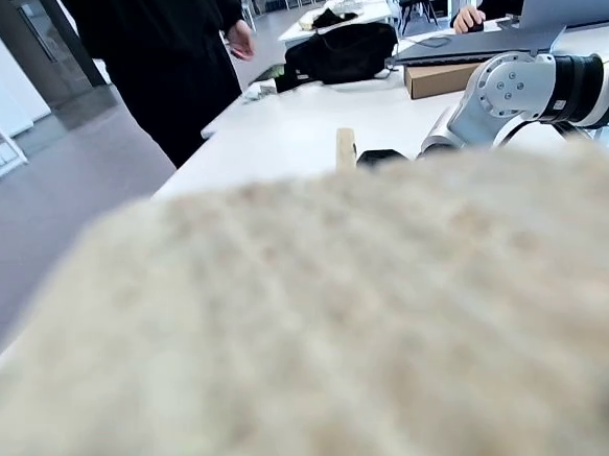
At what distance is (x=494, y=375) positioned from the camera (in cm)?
4.9

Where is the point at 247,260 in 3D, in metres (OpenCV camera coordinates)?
(-0.014, 0.008, 0.079)

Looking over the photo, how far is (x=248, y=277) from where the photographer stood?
0.073 m

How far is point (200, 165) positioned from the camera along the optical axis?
0.653 meters

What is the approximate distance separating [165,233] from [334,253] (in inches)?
2.14

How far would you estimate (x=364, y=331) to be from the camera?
0.180 feet

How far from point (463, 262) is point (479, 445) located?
42 millimetres

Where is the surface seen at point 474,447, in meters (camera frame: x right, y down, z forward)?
(0.034, 0.044, 0.060)

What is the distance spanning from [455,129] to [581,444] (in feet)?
1.096

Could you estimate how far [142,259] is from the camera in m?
0.089

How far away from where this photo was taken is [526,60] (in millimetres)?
283

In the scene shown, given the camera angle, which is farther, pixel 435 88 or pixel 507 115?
pixel 435 88

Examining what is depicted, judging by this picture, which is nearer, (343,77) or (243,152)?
(243,152)

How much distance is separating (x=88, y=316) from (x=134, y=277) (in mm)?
16

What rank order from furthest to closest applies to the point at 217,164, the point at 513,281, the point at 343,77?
1. the point at 343,77
2. the point at 217,164
3. the point at 513,281

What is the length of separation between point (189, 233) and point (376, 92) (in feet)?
2.645

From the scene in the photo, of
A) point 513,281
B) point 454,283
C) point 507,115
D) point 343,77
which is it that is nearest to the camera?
point 454,283

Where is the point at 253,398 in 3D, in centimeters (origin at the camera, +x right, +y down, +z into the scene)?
(-0.8, 2.7, 5.0)

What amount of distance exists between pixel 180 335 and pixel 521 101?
0.355 m

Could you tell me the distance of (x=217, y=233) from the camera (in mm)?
91

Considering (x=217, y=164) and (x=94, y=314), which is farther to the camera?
(x=217, y=164)

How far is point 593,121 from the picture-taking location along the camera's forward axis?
0.296m

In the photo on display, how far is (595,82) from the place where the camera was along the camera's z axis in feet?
0.910
